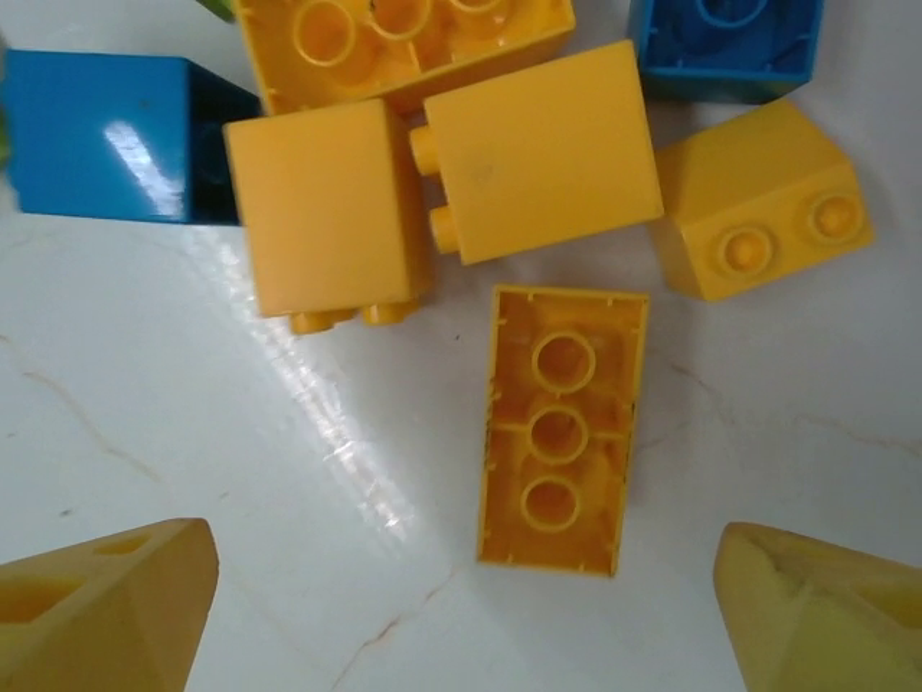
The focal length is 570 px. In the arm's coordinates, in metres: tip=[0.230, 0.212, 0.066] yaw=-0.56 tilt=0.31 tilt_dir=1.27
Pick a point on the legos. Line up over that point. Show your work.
Legos: at (327, 202)
Going straight down, the gripper lands at: (477, 477)
Offset right in the image ~ -0.028 m
Offset up in the image ~ 0.058 m
Image right, in the arm's axes = (cos(yaw), sin(yaw)) = (cos(-0.56), sin(-0.56)) = (0.847, -0.531)
Image up, in the arm's axes = (-sin(yaw), cos(yaw)) = (0.531, 0.847)
Move = offset right * image right + offset up * image up = -0.028 * (0.847, -0.531) + 0.058 * (0.531, 0.847) = (0.007, 0.064) m
Goal = tip + move = (0.230, 0.212) + (0.007, 0.064) = (0.237, 0.276) m
Length of the move = sqrt(0.007**2 + 0.064**2) = 0.064 m
Already lined up (within 0.02 m)? 0.064 >= 0.02, so no
